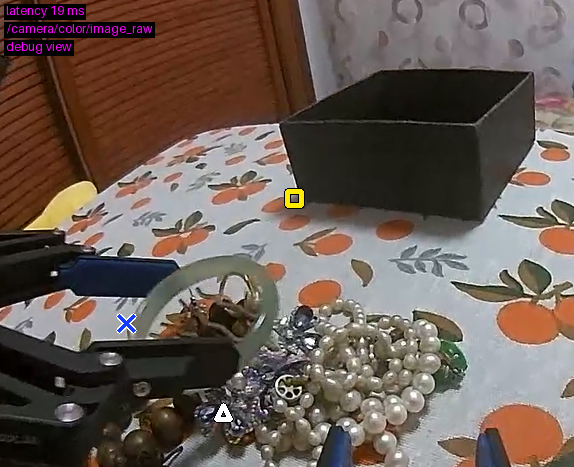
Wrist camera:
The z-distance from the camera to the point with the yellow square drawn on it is 0.329 meters.
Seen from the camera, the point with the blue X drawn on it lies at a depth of 0.260 meters.
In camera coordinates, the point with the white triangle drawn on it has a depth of 0.165 meters.
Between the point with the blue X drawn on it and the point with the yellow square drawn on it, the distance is 0.141 meters.
